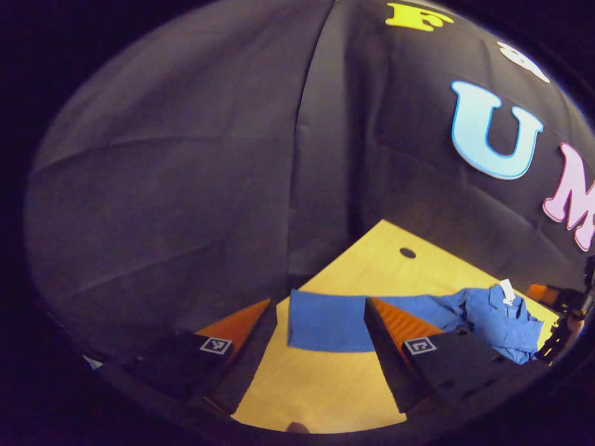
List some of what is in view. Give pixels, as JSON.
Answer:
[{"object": "outstretched sleeve", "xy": [326, 321]}]

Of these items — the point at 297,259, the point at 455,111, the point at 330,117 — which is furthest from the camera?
the point at 297,259

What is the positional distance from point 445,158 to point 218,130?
2.069 ft

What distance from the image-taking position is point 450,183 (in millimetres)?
448

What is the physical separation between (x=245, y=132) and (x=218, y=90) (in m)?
0.164

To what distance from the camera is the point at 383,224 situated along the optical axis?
615mm

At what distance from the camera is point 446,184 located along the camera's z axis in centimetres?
45.9

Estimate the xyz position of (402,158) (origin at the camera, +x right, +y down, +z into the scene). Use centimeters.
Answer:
(31.5, -22.6, 51.4)

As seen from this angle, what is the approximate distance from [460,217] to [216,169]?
0.730 meters

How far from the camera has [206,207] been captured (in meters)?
0.485

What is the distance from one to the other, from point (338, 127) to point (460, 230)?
1.826 ft

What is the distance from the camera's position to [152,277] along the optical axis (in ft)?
1.353

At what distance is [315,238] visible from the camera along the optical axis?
773mm

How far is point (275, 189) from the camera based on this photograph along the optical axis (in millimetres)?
613

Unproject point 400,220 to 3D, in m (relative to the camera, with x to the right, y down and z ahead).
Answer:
(0.349, -0.010, 0.608)

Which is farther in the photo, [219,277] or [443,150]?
[219,277]

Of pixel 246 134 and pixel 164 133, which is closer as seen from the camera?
pixel 164 133

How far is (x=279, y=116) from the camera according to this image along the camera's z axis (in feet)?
1.700
